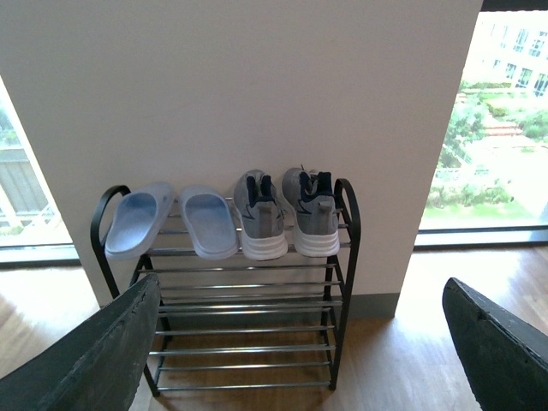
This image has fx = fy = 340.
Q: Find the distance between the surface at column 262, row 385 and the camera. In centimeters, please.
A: 86.2 centimeters
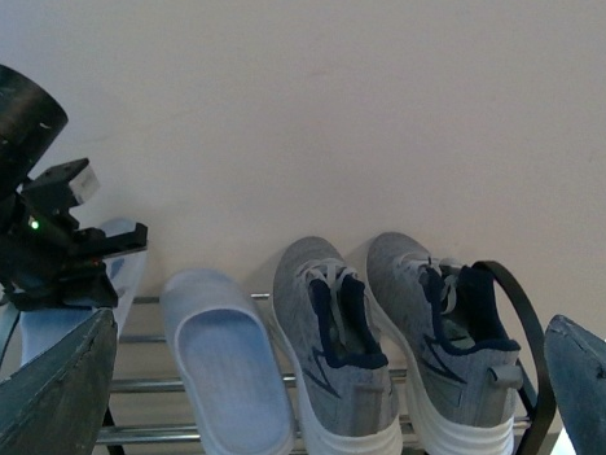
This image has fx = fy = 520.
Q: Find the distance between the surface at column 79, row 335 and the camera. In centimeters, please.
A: 8.7 centimeters
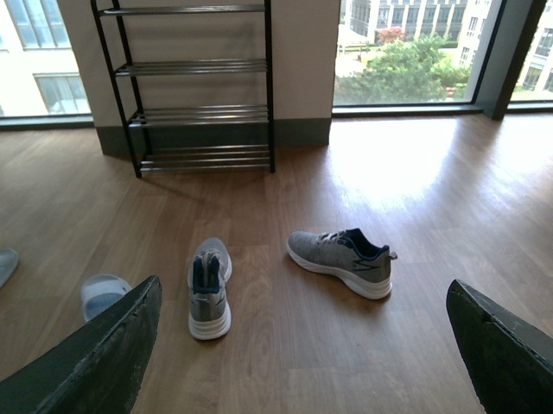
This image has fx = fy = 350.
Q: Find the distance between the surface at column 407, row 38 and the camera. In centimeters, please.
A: 167.4 centimeters
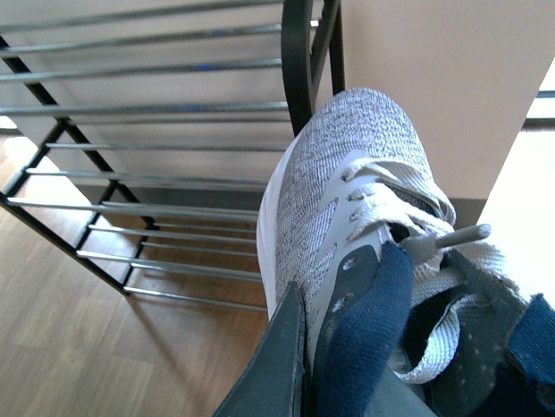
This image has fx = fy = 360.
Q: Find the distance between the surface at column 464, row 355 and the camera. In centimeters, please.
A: 9.8 centimeters
